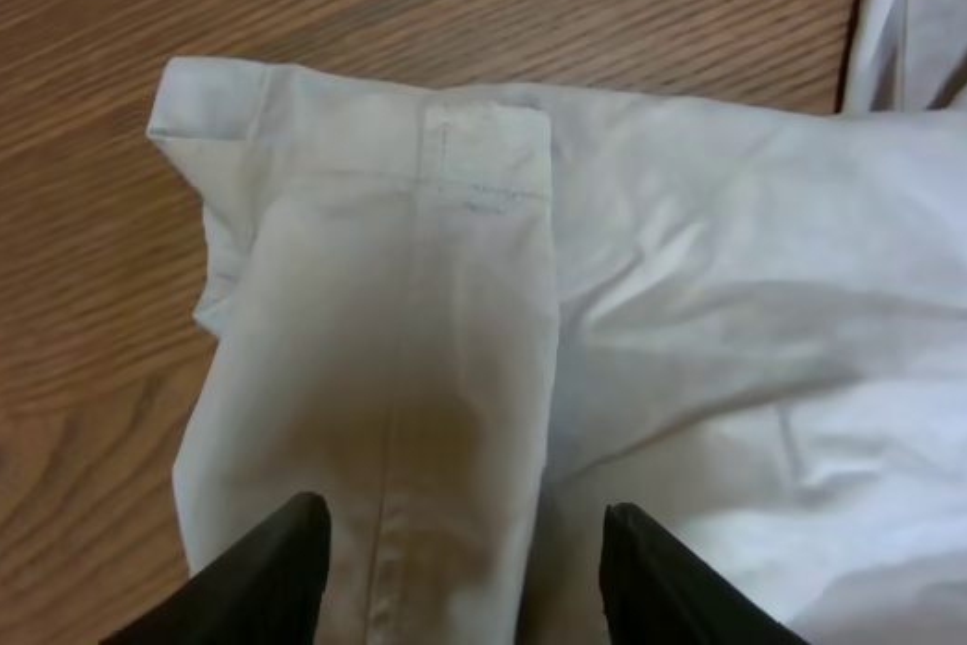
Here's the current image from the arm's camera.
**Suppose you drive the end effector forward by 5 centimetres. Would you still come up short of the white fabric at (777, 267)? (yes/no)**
yes

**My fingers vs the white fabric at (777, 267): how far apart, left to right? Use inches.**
Around 3.3 inches right.

